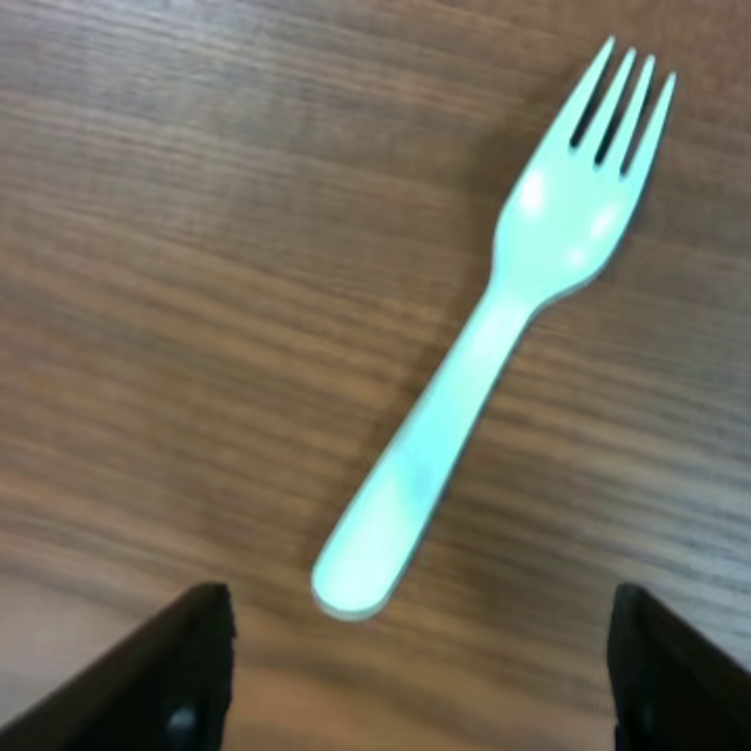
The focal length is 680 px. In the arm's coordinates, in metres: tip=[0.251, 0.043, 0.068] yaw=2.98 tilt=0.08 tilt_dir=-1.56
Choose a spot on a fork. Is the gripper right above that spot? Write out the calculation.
Fork: at (574, 197)
Spot straight below the gripper: (426, 395)
Offset right in the image ≈ 0.030 m
Offset up in the image ≈ 0.050 m
Image right, in the arm's axes = (cos(yaw), sin(yaw)) = (cos(2.98), sin(2.98)) = (-0.987, 0.161)
Image up, in the arm's axes = (-sin(yaw), cos(yaw)) = (-0.161, -0.987)
Move = offset right × image right + offset up × image up = 0.030 × (-0.987, 0.161) + 0.050 × (-0.161, -0.987) = (-0.038, -0.045) m
Target = tip + move = (0.251, 0.043) + (-0.038, -0.045) = (0.213, -0.002) m
Distance to move = √((-0.038)² + (-0.045)²) = 0.059 m
Lined up (within 0.02 m)? 0.059 ≥ 0.02, so no
